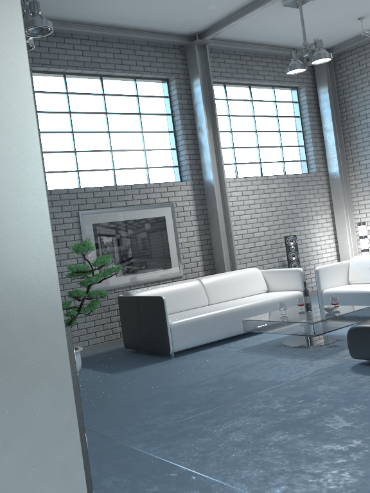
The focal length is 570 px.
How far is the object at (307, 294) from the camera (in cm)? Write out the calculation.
Edge pixels: (304, 281), (308, 311)
Actual size ≈ 31.5 cm
Size in pixels = sqrt((308 - 304)^2 + (311 - 281)^2) = 30 px
Distance from the camera = focal length * actual size / size in pixels = 570 * 31.5 / 30 = 598.5 cm
